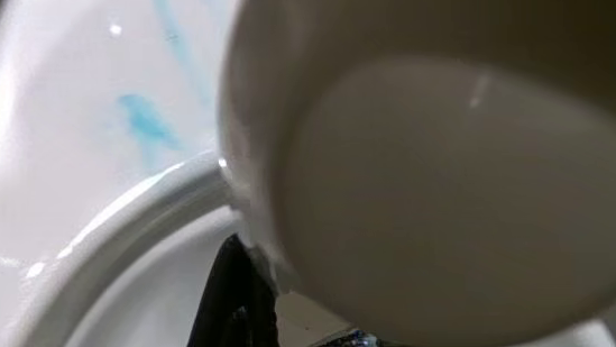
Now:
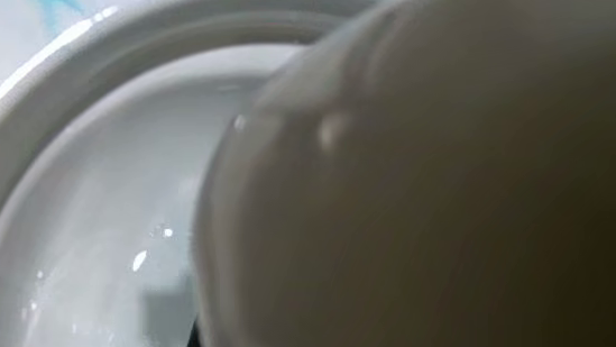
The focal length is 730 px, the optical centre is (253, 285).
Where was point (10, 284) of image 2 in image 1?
out of view
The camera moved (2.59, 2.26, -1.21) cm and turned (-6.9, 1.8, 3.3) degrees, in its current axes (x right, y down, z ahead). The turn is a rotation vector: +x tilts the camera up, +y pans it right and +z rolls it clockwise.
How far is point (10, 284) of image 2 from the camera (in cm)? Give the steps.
Same point in image 1: out of view, so can't triangulate
Depth ≈ 35.9 cm
